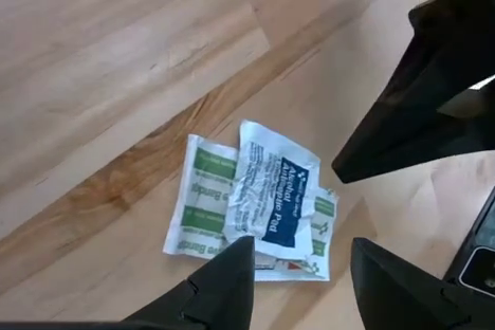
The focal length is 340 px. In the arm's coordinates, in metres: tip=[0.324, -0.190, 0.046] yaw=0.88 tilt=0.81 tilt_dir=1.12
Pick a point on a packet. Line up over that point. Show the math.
Packet: pixel (272, 197)
Going straight down, the gripper lands at: (228, 230)
Gap right in the picture ≈ 0.017 m
Gap up in the picture ≈ 0.013 m
Picture right, in the arm's axes = (cos(yaw), sin(yaw)) = (cos(0.88), sin(0.88)) = (0.637, 0.771)
Picture up, in the arm's axes = (-sin(yaw), cos(yaw)) = (-0.771, 0.637)
Move = gap right × picture right + gap up × picture up = 0.017 × (0.637, 0.771) + 0.013 × (-0.771, 0.637) = (0.001, 0.021) m
Goal = tip + move = (0.324, -0.190) + (0.001, 0.021) = (0.325, -0.169) m
Distance to move = √(0.001² + 0.021²) = 0.021 m
Lined up before the move (within 0.02 m)? 0.021 ≥ 0.02, so no
